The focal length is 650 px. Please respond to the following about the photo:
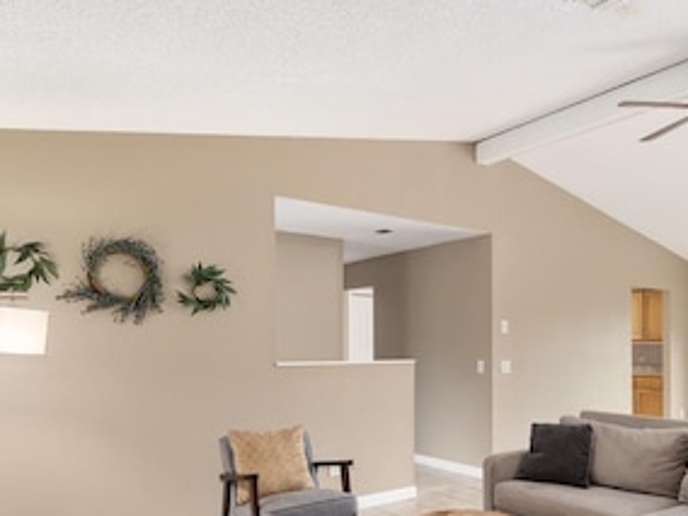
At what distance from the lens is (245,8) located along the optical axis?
9.52 feet

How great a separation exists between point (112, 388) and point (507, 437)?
3409 mm

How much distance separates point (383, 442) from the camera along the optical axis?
17.3ft

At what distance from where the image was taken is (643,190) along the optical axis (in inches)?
243

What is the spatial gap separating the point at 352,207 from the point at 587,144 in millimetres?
2132

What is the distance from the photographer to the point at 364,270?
801 cm

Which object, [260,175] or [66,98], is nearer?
[66,98]

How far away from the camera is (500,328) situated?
601cm

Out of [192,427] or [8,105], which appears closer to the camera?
[8,105]

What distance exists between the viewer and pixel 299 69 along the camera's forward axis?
11.7ft

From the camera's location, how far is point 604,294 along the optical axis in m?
6.80

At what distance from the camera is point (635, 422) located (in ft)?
12.6

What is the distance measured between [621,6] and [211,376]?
11.0ft

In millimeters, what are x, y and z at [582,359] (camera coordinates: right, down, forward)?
(2520, 1059, 6490)

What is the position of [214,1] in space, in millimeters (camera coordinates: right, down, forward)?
(-437, -945, 2834)

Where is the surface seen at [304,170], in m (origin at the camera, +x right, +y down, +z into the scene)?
(-0.23, -0.61, 5.17)

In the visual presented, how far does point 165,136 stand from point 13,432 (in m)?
1.98

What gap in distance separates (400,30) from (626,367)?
5109mm

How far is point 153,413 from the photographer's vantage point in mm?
4491

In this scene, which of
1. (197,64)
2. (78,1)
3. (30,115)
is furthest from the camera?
(30,115)

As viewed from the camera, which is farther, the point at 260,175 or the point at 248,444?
the point at 260,175

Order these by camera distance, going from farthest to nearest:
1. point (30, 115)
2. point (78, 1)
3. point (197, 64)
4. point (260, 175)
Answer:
point (260, 175) → point (30, 115) → point (197, 64) → point (78, 1)

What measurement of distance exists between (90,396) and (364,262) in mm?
4154
